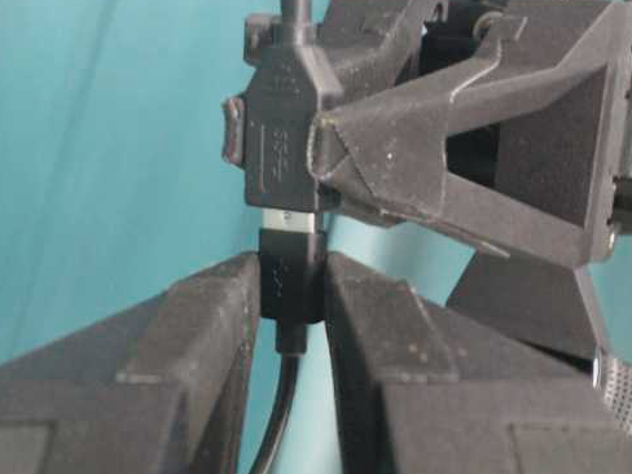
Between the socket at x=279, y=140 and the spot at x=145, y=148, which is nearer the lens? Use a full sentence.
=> Of the spot at x=145, y=148 and the socket at x=279, y=140, nearest the camera position is the socket at x=279, y=140.
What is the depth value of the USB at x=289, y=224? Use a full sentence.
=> The depth of the USB at x=289, y=224 is 6.6 in.
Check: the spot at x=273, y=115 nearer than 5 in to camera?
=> No
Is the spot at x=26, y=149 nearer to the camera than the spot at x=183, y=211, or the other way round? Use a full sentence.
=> When the spot at x=183, y=211 and the spot at x=26, y=149 are compared by distance to the camera, the closer is the spot at x=26, y=149.
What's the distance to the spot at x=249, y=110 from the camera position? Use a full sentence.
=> The distance between the lens and the spot at x=249, y=110 is 6.8 in.
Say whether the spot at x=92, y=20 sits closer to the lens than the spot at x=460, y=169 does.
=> No
